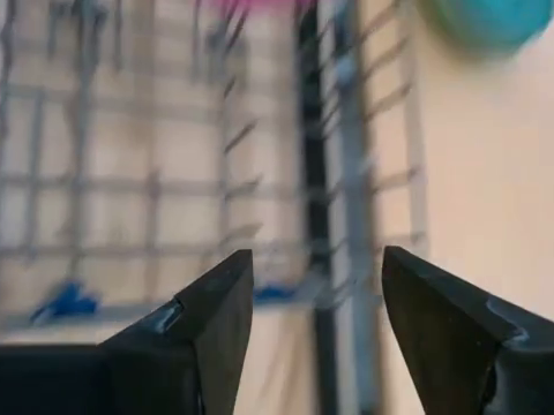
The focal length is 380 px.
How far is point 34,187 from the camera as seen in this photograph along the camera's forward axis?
0.854 feet

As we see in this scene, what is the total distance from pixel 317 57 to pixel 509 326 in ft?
1.260

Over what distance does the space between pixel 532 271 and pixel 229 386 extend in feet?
2.017

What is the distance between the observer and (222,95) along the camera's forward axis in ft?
1.115

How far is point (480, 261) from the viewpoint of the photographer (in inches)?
19.28

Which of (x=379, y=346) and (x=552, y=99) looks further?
(x=552, y=99)

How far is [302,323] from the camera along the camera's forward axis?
13.66 inches

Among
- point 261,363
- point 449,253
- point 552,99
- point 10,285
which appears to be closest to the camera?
point 10,285

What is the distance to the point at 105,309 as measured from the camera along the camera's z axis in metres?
0.270

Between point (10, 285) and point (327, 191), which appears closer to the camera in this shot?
point (10, 285)

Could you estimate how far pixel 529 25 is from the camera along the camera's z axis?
0.525 meters

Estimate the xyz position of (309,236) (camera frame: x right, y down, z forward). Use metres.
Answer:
(0.032, 0.029, 0.363)

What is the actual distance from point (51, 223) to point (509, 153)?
597 millimetres

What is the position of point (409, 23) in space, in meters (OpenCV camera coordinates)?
(0.172, -0.239, 0.481)

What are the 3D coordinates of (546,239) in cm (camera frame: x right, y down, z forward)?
(42.3, 5.0, 58.0)

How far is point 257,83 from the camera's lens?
360 millimetres

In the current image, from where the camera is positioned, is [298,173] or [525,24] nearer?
[298,173]

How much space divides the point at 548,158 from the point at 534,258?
0.596 feet

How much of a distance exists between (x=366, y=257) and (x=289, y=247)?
0.314 feet

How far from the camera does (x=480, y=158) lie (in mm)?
520

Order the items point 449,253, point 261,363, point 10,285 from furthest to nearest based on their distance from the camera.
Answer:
point 449,253, point 261,363, point 10,285

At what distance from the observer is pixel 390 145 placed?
1.425 ft

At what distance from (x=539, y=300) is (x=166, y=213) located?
0.554m
